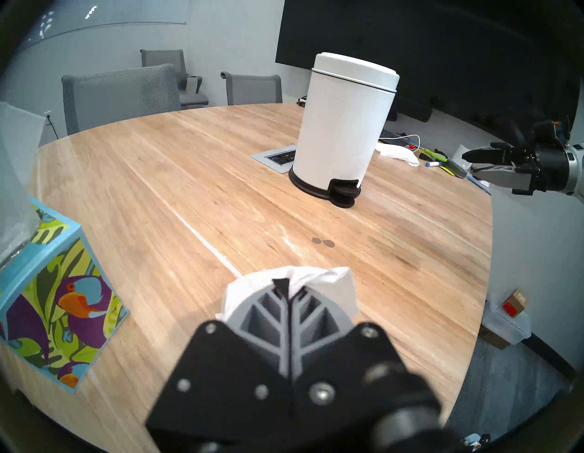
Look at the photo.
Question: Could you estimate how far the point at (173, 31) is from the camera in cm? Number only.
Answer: 183.5

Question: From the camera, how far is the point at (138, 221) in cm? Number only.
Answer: 33.0

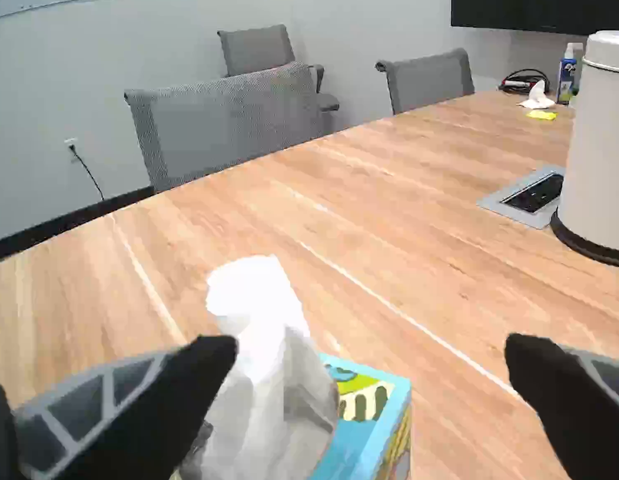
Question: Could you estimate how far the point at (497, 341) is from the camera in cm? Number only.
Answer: 37.4

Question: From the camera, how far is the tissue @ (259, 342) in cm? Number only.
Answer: 14.2

